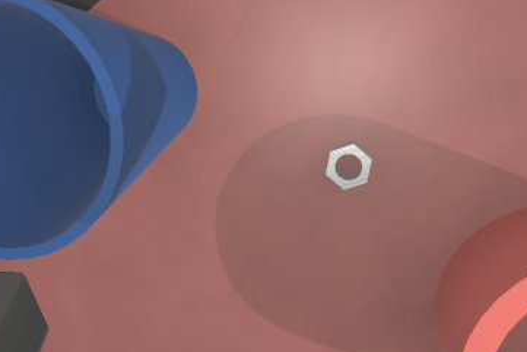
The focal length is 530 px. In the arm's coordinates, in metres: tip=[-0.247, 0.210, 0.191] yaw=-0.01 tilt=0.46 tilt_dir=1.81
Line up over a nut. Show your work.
Nut: at (355, 177)
Where the gripper would land: (336, 161)
Offset right in the picture: about 0.007 m
Offset up in the picture: about -0.004 m
Picture right, in the arm's axes = (cos(yaw), sin(yaw)) = (cos(-0.01), sin(-0.01)) = (1.000, -0.010)
Picture up, in the arm's axes = (-sin(yaw), cos(yaw)) = (0.010, 1.000)
Move = offset right * picture right + offset up * picture up = 0.007 * (1.000, -0.010) + (-0.004) * (0.010, 1.000) = (0.007, -0.004) m
Goal = tip + move = (-0.247, 0.210) + (0.007, -0.004) = (-0.240, 0.206) m
Length of the move = sqrt(0.007^2 + (-0.004)^2) = 0.008 m
Lined up before moving (within 0.02 m)? 0.008 < 0.02, so yes
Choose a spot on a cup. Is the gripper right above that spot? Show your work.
Cup: at (24, 116)
Where the gripper would land: (336, 161)
Offset right in the picture: about -0.103 m
Offset up in the picture: about 0.023 m
Picture right, in the arm's axes = (cos(yaw), sin(yaw)) = (cos(-0.01), sin(-0.01)) = (1.000, -0.010)
Picture up, in the arm's axes = (-sin(yaw), cos(yaw)) = (0.010, 1.000)
Move = offset right * picture right + offset up * picture up = -0.103 * (1.000, -0.010) + 0.023 * (0.010, 1.000) = (-0.103, 0.024) m
Goal = tip + move = (-0.247, 0.210) + (-0.103, 0.024) = (-0.350, 0.234) m
Length of the move = sqrt((-0.103)^2 + 0.024^2) = 0.106 m
Lined up (within 0.02 m)? 0.106 >= 0.02, so no
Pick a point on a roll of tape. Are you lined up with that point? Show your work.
Roll of tape: at (505, 291)
Where the gripper would land: (336, 161)
Offset right in the picture: about 0.053 m
Offset up in the picture: about -0.028 m
Picture right, in the arm's axes = (cos(yaw), sin(yaw)) = (cos(-0.01), sin(-0.01)) = (1.000, -0.010)
Picture up, in the arm's axes = (-sin(yaw), cos(yaw)) = (0.010, 1.000)
Move = offset right * picture right + offset up * picture up = 0.053 * (1.000, -0.010) + (-0.028) * (0.010, 1.000) = (0.053, -0.029) m
Goal = tip + move = (-0.247, 0.210) + (0.053, -0.029) = (-0.194, 0.181) m
Length of the move = sqrt(0.053^2 + (-0.029)^2) = 0.060 m
Lined up (within 0.02 m)? 0.060 >= 0.02, so no
